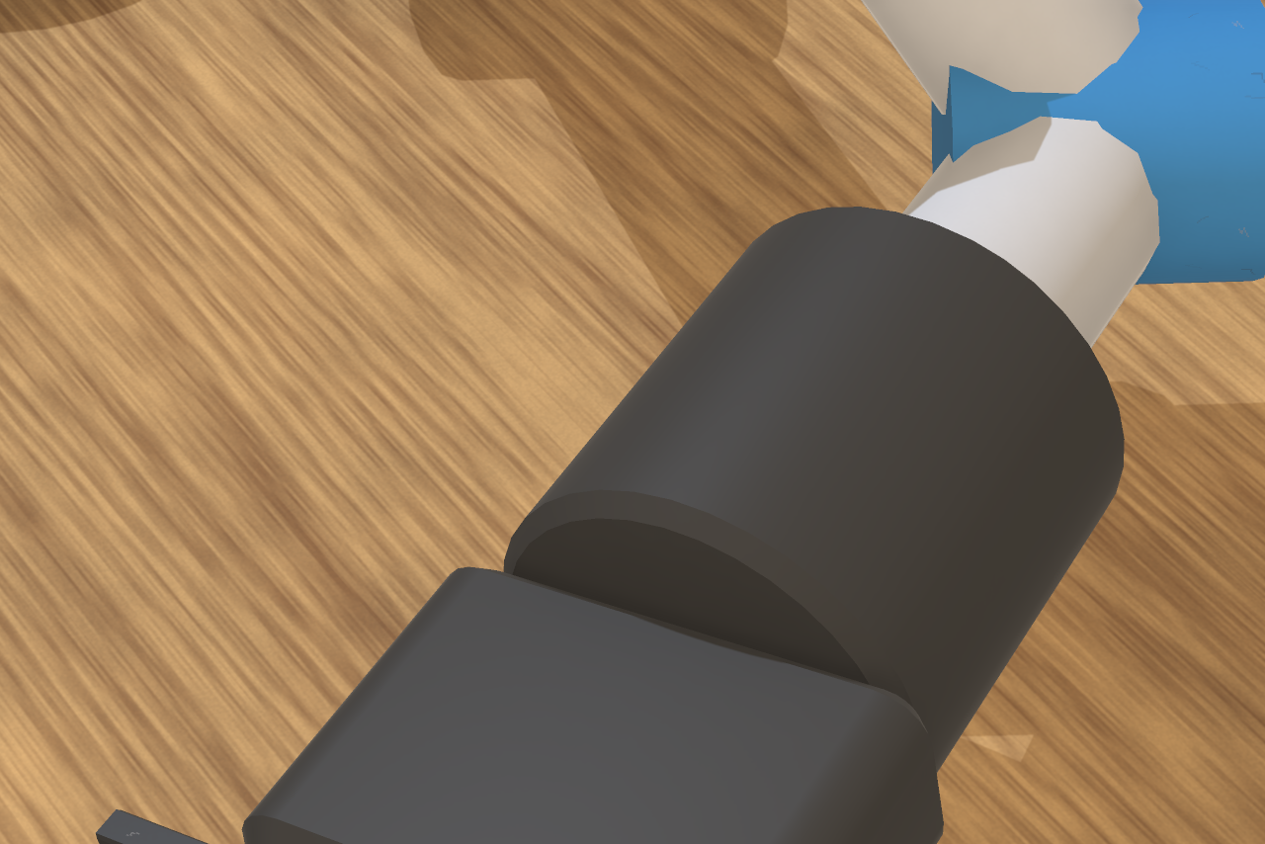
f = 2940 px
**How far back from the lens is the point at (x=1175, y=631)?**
0.559m

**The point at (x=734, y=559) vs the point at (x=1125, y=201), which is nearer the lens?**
the point at (x=734, y=559)

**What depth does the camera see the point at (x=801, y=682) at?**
0.427m

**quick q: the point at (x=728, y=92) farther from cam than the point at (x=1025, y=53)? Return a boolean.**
true

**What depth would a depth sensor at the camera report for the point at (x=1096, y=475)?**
0.473m

